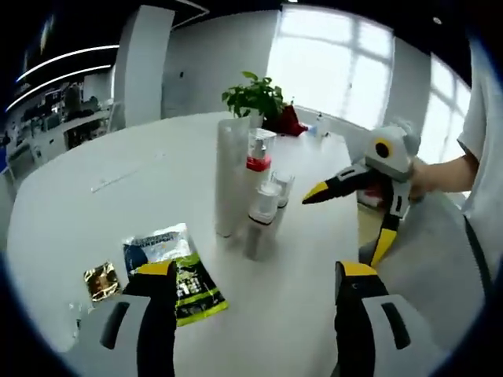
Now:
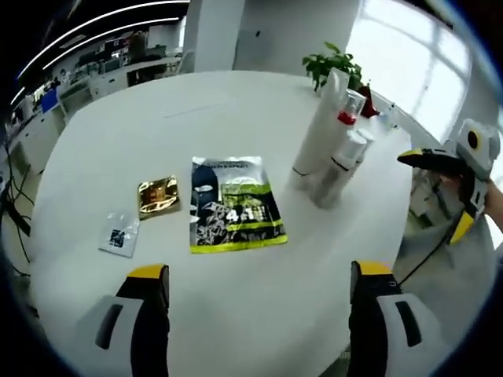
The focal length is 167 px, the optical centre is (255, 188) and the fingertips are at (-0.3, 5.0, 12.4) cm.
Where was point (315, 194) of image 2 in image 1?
[247, 250]
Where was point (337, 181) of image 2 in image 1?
[262, 237]
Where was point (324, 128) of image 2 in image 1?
[232, 185]
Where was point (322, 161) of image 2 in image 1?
[241, 218]
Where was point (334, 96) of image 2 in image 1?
[232, 149]
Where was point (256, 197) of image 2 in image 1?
[187, 269]
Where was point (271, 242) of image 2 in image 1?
[213, 311]
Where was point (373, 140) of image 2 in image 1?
[290, 179]
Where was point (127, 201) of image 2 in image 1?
[79, 291]
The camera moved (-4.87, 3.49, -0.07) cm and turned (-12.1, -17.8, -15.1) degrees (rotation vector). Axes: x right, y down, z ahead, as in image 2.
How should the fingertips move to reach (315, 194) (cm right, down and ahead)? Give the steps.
Match in image 1: (247, 250)
Lens distortion: too large to triangulate
Estimated depth ≈ 24.4 cm
Right of the camera ≈ 9.2 cm
Down from the camera ≈ 0.9 cm
From the fingertips = (right, down, depth) - fingertips = (9.2, 0.9, 24.4) - (-0.3, 5.0, 12.4) = (9.5, -4.1, 12.0) cm
Between the fingers? no
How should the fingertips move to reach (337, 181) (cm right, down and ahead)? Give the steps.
Match in image 1: (262, 237)
Lens distortion: too large to triangulate
Estimated depth ≈ 20.4 cm
Right of the camera ≈ 11.0 cm
Down from the camera ≈ -0.9 cm
From the fingertips = (right, down, depth) - fingertips = (11.0, -0.9, 20.4) - (-0.3, 5.0, 12.4) = (11.3, -5.9, 8.0) cm
Between the fingers? no
